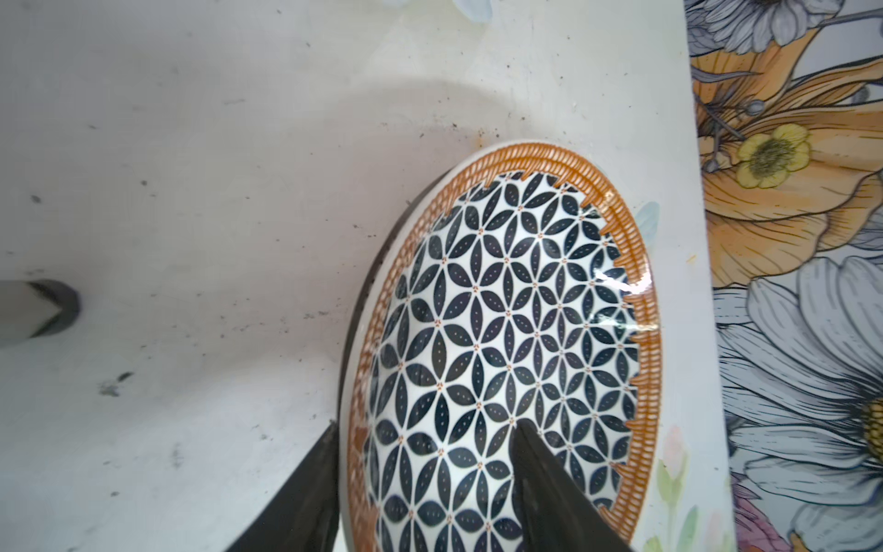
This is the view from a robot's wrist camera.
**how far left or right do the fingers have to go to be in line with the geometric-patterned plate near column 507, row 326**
Right: 4 centimetres.

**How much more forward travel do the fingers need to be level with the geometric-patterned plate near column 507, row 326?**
8 centimetres.

